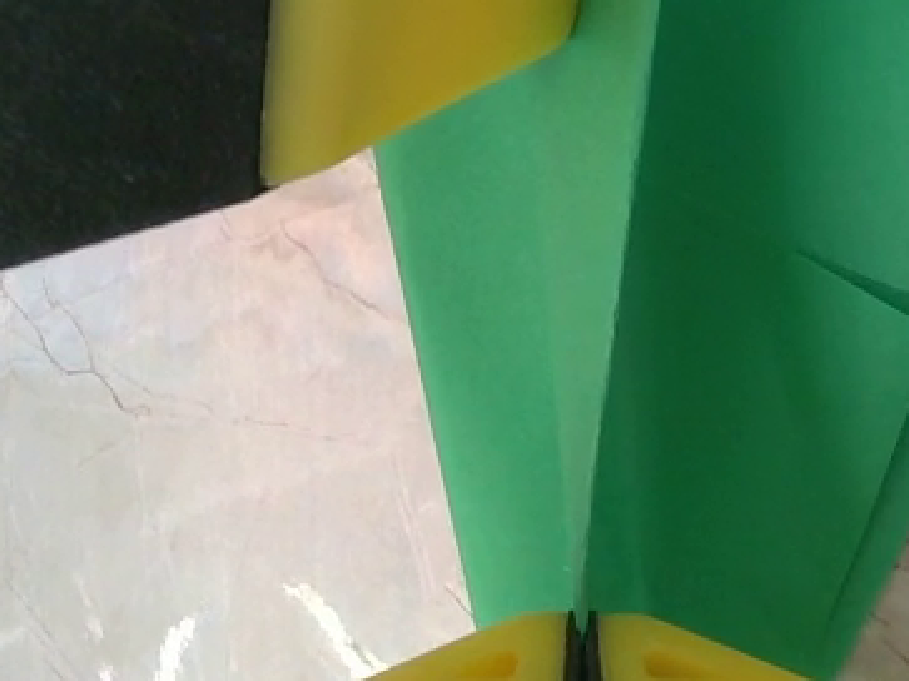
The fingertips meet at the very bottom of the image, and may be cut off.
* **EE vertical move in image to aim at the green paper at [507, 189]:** up
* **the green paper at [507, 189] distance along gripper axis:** 44 mm
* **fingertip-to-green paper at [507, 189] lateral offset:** 9 mm to the left
